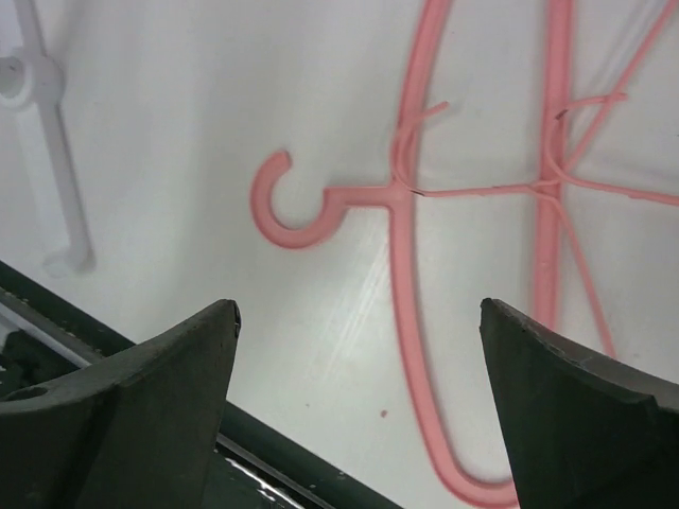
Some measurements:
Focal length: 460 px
Q1. 19 centimetres: is the spot at (288, 308) farther than that from the camera?
A1. Yes.

Q2. Does the spot at (544, 108) lie beyond 19 centimetres of the camera?
A2. Yes.

Q3. Please report how much more distance separates the camera from the spot at (86, 234) than from the spot at (650, 157). I need it in cm. No need to be exact.
A3. 17 centimetres.

